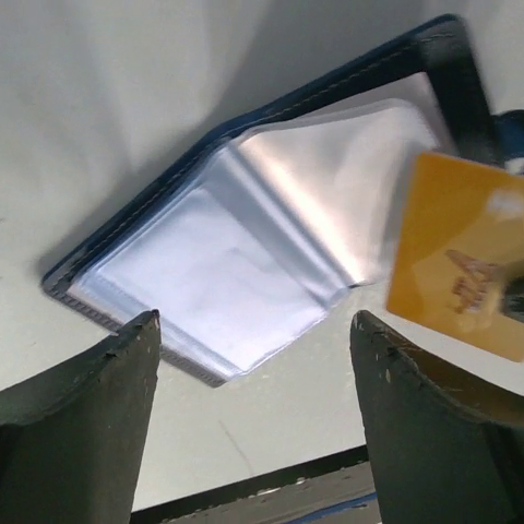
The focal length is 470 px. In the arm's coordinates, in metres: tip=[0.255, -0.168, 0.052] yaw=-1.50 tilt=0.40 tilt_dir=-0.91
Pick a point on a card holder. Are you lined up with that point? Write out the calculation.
Card holder: pixel (262, 218)
Spot straight below the gripper: (217, 249)
Offset right in the picture ≈ 0.017 m
Offset up in the picture ≈ 0.013 m
Picture right, in the arm's axes = (cos(yaw), sin(yaw)) = (cos(-1.50), sin(-1.50)) = (0.071, -0.997)
Picture up, in the arm's axes = (-sin(yaw), cos(yaw)) = (0.997, 0.071)
Move = offset right * picture right + offset up * picture up = 0.017 * (0.071, -0.997) + 0.013 * (0.997, 0.071) = (0.014, -0.016) m
New position = tip + move = (0.255, -0.168) + (0.014, -0.016) = (0.269, -0.184) m
Distance to move = sqrt(0.014^2 + (-0.016)^2) = 0.021 m
Lined up (within 0.02 m)? 0.021 >= 0.02, so no
